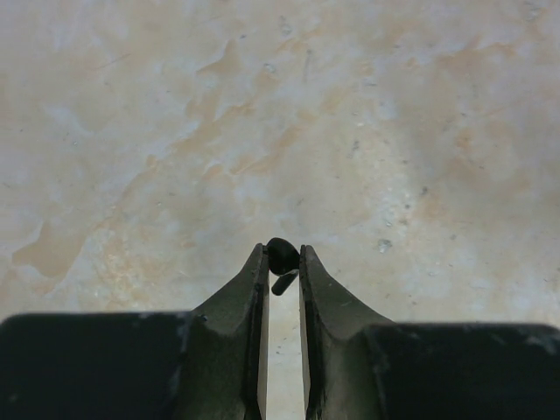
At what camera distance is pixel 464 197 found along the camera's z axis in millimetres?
220

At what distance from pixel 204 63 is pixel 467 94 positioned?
162 millimetres

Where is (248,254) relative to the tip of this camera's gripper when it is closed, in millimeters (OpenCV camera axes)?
(-23, 8, 60)

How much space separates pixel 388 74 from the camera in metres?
0.205

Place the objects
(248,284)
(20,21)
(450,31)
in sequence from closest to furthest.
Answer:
(248,284) < (20,21) < (450,31)

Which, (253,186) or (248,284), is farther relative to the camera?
(253,186)

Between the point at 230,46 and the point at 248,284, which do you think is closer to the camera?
the point at 248,284

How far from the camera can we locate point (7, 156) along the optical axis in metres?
0.188

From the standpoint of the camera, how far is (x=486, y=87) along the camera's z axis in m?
0.213

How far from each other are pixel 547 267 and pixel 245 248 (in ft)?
0.681

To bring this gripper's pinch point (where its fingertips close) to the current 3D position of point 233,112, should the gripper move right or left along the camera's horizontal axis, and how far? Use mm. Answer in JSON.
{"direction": "left", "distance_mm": 31}

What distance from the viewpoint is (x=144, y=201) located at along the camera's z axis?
19.9 centimetres

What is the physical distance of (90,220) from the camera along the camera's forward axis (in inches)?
7.76

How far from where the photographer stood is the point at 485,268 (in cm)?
22.9

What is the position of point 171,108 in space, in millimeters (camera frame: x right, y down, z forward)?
(-65, -58, 194)

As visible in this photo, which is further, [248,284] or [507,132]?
[507,132]

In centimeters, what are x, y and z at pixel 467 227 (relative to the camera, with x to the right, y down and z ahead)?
(12.0, 1.1, 22.3)

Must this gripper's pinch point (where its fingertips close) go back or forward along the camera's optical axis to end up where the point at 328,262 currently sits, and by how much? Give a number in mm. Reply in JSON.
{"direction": "forward", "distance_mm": 67}

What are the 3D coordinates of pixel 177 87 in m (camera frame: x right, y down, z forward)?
(-0.061, -0.070, 0.193)

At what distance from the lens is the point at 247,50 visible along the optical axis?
0.639 feet

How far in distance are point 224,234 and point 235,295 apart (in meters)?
0.118

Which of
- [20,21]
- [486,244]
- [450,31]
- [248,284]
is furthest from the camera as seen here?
[486,244]

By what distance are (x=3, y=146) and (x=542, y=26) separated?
328 millimetres

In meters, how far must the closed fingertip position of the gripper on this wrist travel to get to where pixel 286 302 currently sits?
0.077

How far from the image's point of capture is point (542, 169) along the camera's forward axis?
0.224 metres

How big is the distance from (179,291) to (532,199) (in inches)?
9.33

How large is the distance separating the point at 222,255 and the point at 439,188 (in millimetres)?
143
